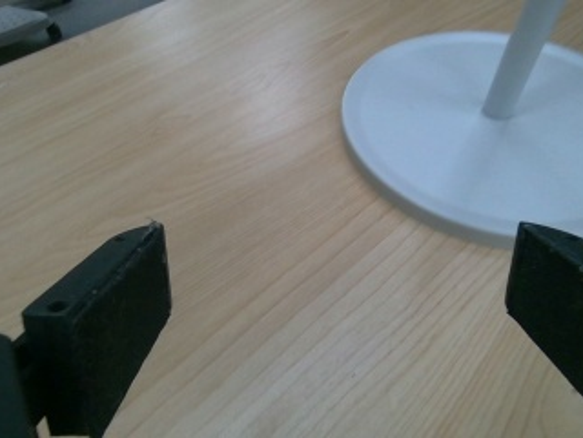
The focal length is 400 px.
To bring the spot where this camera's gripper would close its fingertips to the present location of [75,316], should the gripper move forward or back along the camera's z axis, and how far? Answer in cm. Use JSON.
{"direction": "back", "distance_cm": 5.1}

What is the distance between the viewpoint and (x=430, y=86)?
0.284 m

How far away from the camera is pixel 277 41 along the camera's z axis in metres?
0.351

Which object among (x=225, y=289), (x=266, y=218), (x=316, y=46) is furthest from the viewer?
(x=316, y=46)

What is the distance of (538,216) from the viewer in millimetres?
212

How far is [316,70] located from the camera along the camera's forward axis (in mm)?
321

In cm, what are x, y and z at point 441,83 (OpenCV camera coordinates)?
(11.0, -9.9, 28.7)

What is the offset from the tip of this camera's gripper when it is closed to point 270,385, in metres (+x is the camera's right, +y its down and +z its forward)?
(-0.020, 0.066, 0.061)

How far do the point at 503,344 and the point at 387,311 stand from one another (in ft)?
0.177

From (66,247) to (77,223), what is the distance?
0.017 metres

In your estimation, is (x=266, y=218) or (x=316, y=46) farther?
(x=316, y=46)

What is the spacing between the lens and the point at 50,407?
0.065 meters

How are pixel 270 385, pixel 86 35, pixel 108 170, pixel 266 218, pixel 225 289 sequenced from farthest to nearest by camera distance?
pixel 86 35, pixel 108 170, pixel 266 218, pixel 225 289, pixel 270 385

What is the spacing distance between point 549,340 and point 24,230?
26.4 cm

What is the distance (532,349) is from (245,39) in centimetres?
32.3

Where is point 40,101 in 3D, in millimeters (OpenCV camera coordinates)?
(-201, -94, 317)

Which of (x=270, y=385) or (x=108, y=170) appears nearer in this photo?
(x=270, y=385)

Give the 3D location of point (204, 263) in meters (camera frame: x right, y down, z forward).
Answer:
(-0.047, 0.024, 0.216)

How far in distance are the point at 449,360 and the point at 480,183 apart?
0.347 ft

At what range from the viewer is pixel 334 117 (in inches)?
11.17

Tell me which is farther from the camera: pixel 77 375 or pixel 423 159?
pixel 423 159

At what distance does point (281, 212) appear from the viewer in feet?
0.766

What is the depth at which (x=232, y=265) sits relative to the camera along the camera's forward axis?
0.700ft

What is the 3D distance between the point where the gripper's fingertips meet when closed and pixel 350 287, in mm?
94

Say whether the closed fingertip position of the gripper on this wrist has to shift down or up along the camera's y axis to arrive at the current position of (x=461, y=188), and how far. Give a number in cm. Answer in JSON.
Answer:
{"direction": "up", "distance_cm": 2.5}

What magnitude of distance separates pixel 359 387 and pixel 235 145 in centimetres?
17.3

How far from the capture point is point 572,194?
22.0 cm
